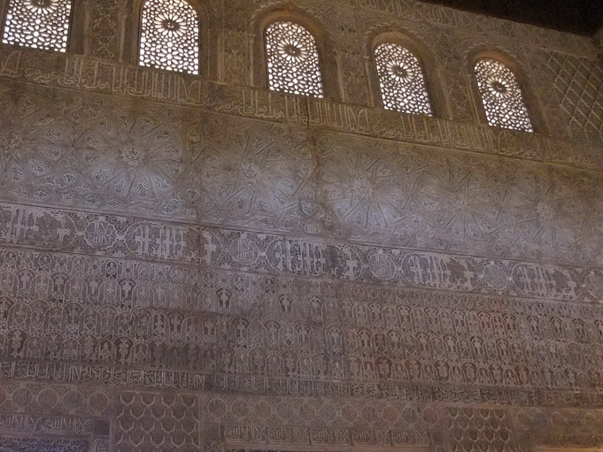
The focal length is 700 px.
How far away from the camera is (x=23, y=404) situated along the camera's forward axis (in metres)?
4.60

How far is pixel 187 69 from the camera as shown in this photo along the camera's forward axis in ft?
21.9

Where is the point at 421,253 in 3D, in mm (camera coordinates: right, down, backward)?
(1071, 251, -6444)

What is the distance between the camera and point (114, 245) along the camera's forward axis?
5410mm

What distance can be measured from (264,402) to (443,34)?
4.91 meters

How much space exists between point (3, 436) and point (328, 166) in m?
3.61

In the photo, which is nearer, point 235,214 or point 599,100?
point 235,214

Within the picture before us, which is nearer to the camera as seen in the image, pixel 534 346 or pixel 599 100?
pixel 534 346

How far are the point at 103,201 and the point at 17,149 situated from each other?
31.8 inches

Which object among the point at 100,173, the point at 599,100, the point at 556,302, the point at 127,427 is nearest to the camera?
the point at 127,427

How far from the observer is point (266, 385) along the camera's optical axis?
5304 mm

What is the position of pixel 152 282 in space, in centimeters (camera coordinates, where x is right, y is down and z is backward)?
(-116, 44, -537)

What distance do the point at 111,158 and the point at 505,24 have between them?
17.1ft

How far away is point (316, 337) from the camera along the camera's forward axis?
5.65 m

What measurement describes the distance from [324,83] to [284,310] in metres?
2.64

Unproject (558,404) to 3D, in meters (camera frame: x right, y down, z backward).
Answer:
(2.19, 1.54, -6.17)

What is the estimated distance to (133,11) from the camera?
22.1 ft

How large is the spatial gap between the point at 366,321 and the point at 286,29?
3.33m

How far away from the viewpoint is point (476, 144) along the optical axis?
292 inches

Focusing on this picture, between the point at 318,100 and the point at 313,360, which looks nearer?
the point at 313,360

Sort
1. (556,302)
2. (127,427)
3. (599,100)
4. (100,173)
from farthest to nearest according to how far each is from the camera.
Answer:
1. (599,100)
2. (556,302)
3. (100,173)
4. (127,427)

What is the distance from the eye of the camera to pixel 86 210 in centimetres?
546

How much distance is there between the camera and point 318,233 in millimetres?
6149
